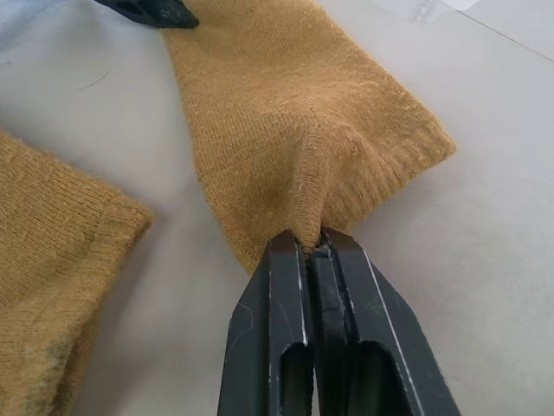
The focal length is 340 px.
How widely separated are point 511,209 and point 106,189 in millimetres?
134

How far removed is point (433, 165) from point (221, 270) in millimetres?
76

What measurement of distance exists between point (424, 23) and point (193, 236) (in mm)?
150

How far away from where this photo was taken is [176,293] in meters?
0.103

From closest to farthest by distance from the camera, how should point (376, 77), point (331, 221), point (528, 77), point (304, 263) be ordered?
point (304, 263) < point (331, 221) < point (376, 77) < point (528, 77)

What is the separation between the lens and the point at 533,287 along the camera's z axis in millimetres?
101

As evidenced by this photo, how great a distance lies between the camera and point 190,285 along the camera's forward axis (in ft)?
0.342

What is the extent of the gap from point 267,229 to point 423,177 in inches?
2.14

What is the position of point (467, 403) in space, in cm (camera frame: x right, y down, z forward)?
(5.0, 5.0, 8.5)

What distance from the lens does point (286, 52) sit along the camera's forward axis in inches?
5.48

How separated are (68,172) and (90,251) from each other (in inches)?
1.25

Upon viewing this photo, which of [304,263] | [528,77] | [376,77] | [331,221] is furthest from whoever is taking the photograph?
[528,77]

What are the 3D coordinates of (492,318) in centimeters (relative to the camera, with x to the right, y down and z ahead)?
(6.3, 3.2, 9.6)

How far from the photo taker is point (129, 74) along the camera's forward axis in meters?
0.147

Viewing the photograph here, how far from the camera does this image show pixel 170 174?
0.122 m

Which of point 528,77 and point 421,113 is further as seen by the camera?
point 528,77

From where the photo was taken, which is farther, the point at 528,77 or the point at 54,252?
the point at 528,77

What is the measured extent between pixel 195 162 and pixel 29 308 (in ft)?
0.200

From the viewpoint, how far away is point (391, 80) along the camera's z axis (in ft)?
0.386

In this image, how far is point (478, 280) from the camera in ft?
0.332

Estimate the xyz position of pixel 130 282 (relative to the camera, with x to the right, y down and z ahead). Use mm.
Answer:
(-43, 23, 103)

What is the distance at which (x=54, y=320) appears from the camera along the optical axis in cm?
8.2

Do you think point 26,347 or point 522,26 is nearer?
point 26,347
